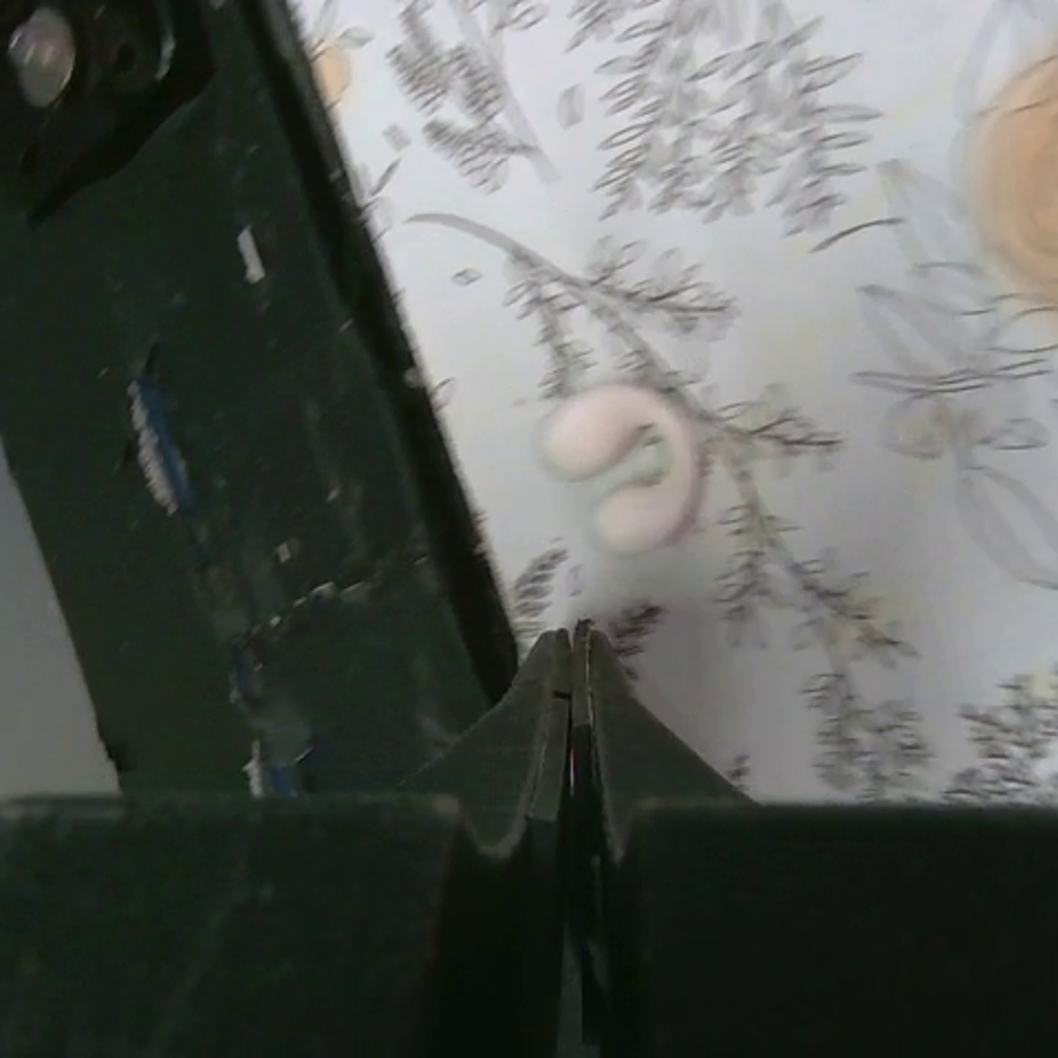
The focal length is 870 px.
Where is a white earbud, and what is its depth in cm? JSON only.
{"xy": [609, 424], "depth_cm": 14.6}
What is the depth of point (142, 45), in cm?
18.1
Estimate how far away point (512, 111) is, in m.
0.148
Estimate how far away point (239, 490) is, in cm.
19.3
